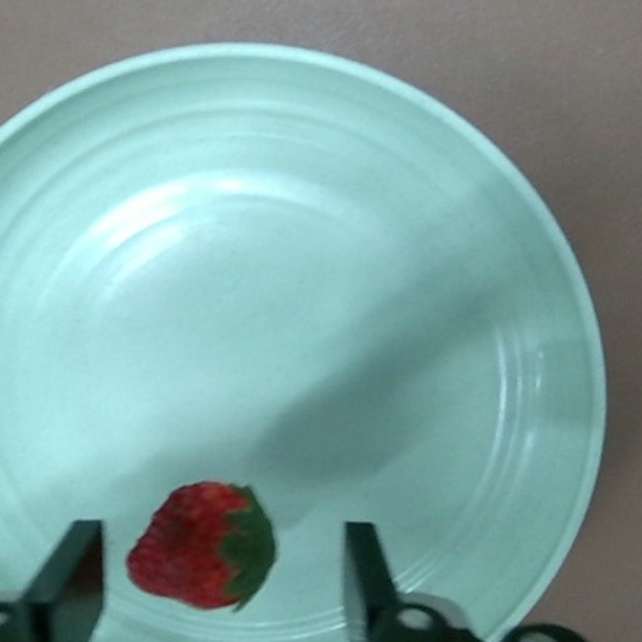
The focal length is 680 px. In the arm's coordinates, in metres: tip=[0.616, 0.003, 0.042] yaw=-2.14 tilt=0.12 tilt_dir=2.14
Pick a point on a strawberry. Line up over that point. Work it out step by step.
Strawberry: pixel (202, 554)
Where the gripper would land: (222, 554)
Error right in the picture ≈ -0.003 m
Error up in the picture ≈ 0.006 m
Picture right, in the arm's axes = (cos(yaw), sin(yaw)) = (cos(-2.14), sin(-2.14)) = (-0.539, -0.842)
Picture up, in the arm's axes = (-sin(yaw), cos(yaw)) = (0.842, -0.539)
Move = error right * picture right + error up * picture up = -0.003 * (-0.539, -0.842) + 0.006 * (0.842, -0.539) = (0.007, -0.001) m
Target = tip + move = (0.616, 0.003) + (0.007, -0.001) = (0.623, 0.002) m
Length of the move = sqrt(0.007^2 + (-0.001)^2) = 0.007 m
Already lined up (within 0.02 m)? 0.007 < 0.02, so yes
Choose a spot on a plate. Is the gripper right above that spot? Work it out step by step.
Plate: pixel (237, 261)
Where the gripper would land: (222, 554)
Error right in the picture ≈ 0.002 m
Error up in the picture ≈ 0.065 m
Picture right, in the arm's axes = (cos(yaw), sin(yaw)) = (cos(-2.14), sin(-2.14)) = (-0.539, -0.842)
Picture up, in the arm's axes = (-sin(yaw), cos(yaw)) = (0.842, -0.539)
Move = error right * picture right + error up * picture up = 0.002 * (-0.539, -0.842) + 0.065 * (0.842, -0.539) = (0.054, -0.037) m
Target = tip + move = (0.616, 0.003) + (0.054, -0.037) = (0.670, -0.034) m
Length of the move = sqrt(0.054^2 + (-0.037)^2) = 0.065 m
Lined up (within 0.02 m)? 0.065 >= 0.02, so no
